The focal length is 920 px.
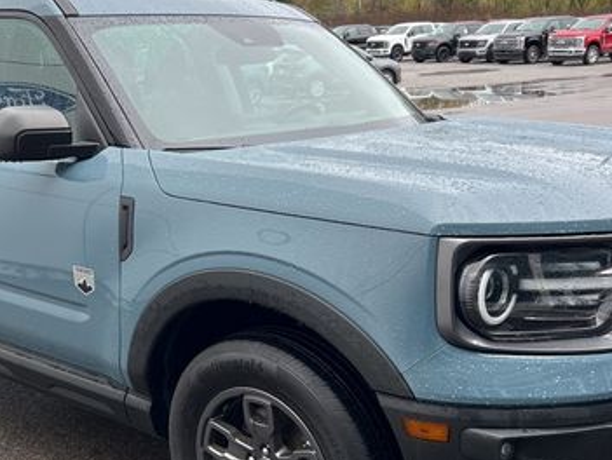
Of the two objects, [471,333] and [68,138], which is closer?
[471,333]

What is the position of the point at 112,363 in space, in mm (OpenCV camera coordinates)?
(-674, 464, 3141)

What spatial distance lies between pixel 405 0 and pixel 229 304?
263ft

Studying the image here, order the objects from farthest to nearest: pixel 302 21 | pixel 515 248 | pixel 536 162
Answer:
pixel 302 21
pixel 536 162
pixel 515 248

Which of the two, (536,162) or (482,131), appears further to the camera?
(482,131)

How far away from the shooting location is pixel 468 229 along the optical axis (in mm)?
2280

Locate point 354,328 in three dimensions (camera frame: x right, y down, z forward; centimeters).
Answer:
(13, 26, 242)

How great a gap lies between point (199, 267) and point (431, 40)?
136ft

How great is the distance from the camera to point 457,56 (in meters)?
43.0

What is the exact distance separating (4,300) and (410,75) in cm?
3069

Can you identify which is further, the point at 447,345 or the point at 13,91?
the point at 13,91

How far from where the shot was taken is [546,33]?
3903cm

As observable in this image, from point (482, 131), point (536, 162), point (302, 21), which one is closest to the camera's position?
point (536, 162)

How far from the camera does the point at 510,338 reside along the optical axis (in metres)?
2.32

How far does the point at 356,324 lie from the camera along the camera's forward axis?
95.4 inches

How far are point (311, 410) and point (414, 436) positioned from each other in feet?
1.10

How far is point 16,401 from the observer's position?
4523 millimetres

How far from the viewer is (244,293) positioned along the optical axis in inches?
104

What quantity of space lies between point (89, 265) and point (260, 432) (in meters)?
0.85

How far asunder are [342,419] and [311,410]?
105 millimetres

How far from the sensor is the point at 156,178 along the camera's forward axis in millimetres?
2911

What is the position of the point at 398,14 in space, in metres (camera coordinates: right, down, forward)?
(6.94, -16.26, 71.84)

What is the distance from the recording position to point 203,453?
2944mm
